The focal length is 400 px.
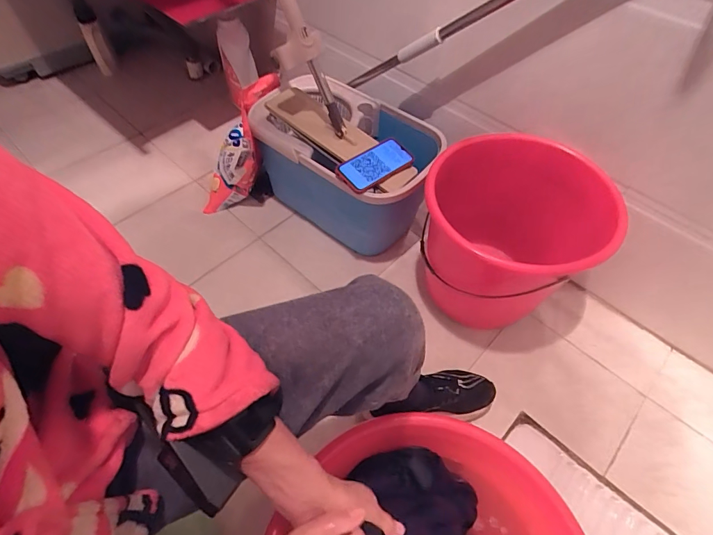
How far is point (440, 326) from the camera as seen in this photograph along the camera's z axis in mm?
945

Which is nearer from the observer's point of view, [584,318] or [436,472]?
[436,472]

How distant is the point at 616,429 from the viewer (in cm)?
82.2

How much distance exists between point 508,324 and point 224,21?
1.114 meters

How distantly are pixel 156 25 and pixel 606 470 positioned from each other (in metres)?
1.892

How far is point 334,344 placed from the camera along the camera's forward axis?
0.378m

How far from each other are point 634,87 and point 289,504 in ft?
2.827

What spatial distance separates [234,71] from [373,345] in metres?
1.195

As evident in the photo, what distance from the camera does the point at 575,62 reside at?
0.752 m

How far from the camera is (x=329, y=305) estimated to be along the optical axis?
394mm

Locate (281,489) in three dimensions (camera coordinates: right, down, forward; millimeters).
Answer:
(-68, 202, 362)

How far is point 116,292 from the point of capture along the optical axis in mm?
299

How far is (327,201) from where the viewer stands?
103.7cm

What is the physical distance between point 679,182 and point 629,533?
0.648 m

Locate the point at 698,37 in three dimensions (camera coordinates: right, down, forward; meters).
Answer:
(0.515, -0.346, 0.601)

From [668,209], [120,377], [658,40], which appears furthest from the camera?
[668,209]

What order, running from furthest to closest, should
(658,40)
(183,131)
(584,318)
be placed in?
(183,131), (584,318), (658,40)

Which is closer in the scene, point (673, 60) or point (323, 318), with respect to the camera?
point (323, 318)

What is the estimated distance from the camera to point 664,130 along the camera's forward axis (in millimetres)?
705

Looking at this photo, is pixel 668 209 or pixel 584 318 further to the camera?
pixel 584 318

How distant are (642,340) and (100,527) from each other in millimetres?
1068

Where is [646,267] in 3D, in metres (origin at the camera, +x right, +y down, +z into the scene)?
(0.631, -0.001, 0.867)

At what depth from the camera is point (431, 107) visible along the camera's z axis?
1.023 metres
